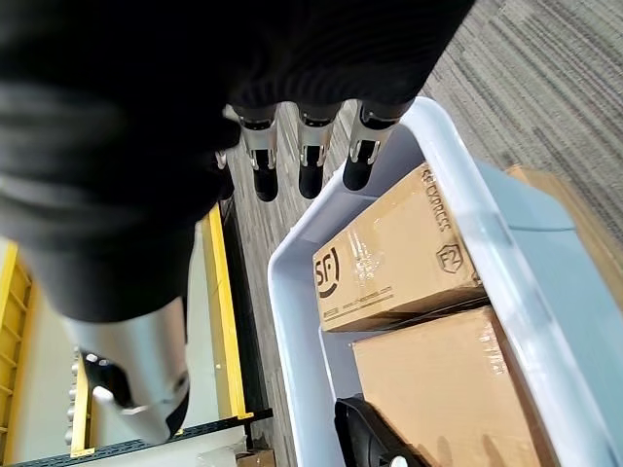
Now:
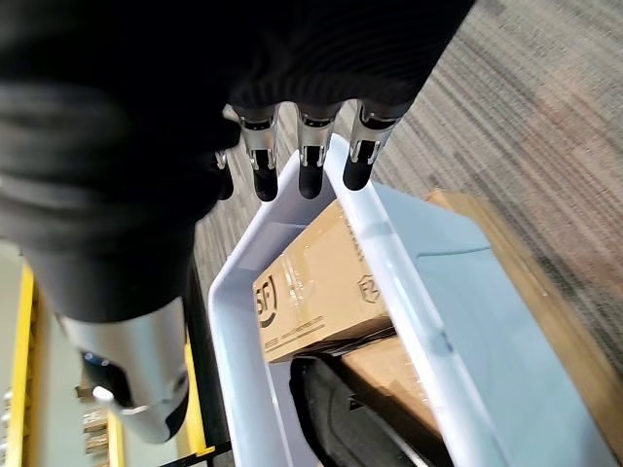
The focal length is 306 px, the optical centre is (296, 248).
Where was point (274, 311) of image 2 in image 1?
[335, 282]
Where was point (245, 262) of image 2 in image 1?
[308, 233]
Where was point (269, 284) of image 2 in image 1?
[331, 256]
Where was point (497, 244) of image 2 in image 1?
[582, 228]
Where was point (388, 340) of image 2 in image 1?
[463, 313]
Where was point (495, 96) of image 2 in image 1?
[587, 67]
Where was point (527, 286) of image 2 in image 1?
[611, 273]
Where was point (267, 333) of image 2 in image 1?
[326, 303]
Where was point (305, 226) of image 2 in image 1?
[376, 197]
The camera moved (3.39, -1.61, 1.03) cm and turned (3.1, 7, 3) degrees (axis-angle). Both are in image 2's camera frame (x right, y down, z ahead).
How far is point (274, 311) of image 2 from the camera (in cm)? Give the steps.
Same point in image 1: (335, 282)
Lens distortion: small
Corrected for the turn = (335, 282) rotated by (-3.1, -7, -3) degrees = (300, 297)
Parallax in x = 300 - 274 = 26 px
Pixels from centre = 300 - 296 = 4 px
Depth = (focal length × move right - pixels from centre × move ahead) / parallax = (306 × 3.39 - 4 × 1.03) / 26 = (1037.34 - 4.12) / 26 = 1033.22 / 26 = 39.7 cm
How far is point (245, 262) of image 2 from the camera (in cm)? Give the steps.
Same point in image 1: (308, 233)
Lens distortion: small
Corrected for the turn = (308, 233) rotated by (-3.1, -7, -3) degrees = (270, 250)
Parallax in x = 270 - 245 = 25 px
Pixels from centre = 270 - 296 = -26 px
Depth = (focal length × move right - pixels from centre × move ahead) / parallax = (306 × 3.39 - (-26) × 1.03) / 25 = (1037.34 - (-26.78)) / 25 = 1064.12 / 25 = 42.6 cm
